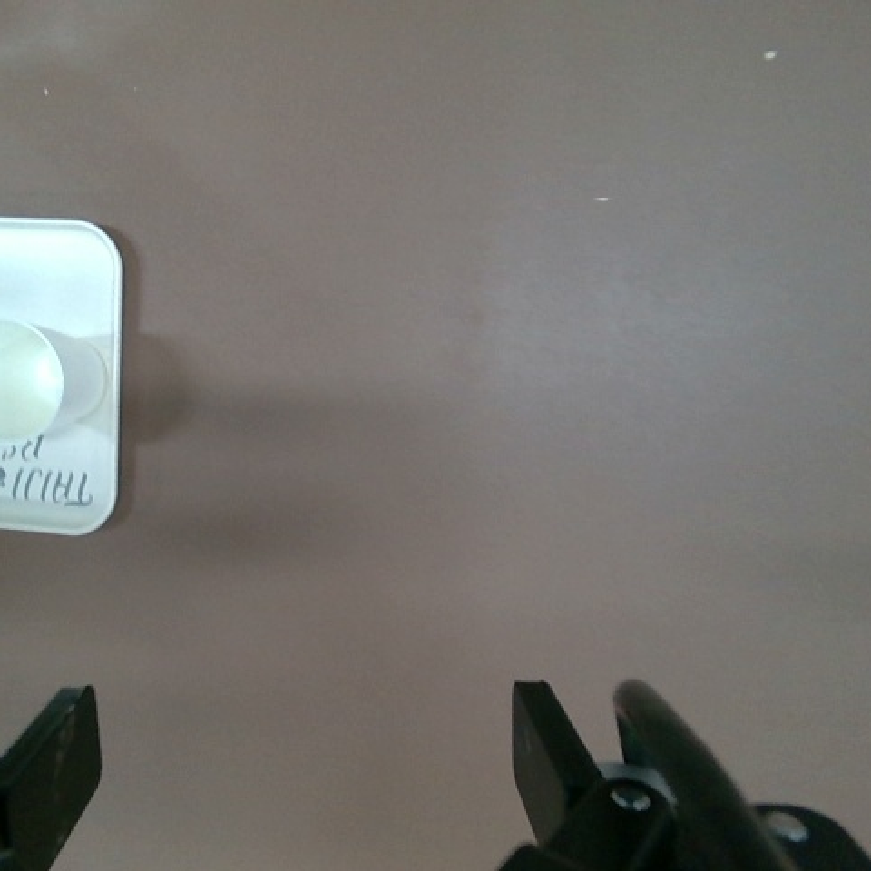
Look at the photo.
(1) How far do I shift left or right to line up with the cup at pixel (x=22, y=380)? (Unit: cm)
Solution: Left: 20.9 centimeters
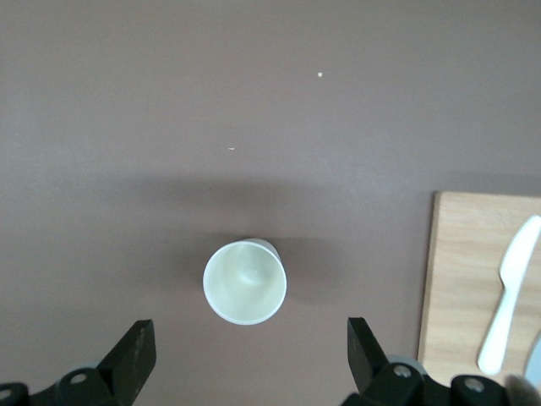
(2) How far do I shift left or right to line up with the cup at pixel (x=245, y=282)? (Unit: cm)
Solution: Left: 1.8 centimeters
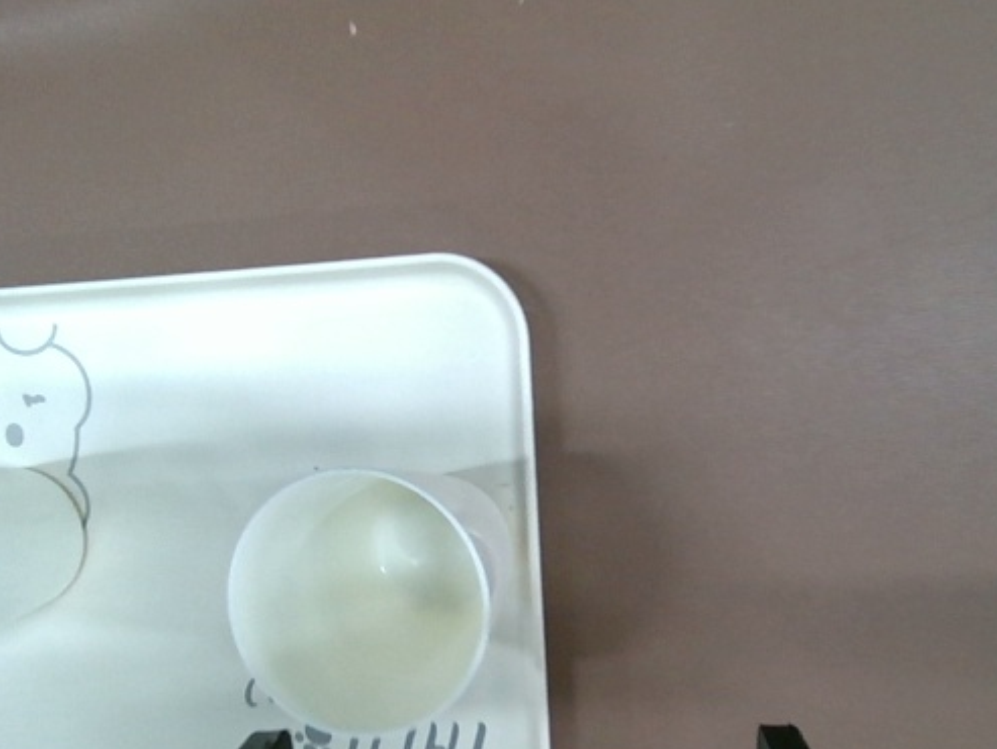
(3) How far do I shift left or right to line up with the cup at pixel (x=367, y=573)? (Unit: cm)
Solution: Left: 6.9 centimeters
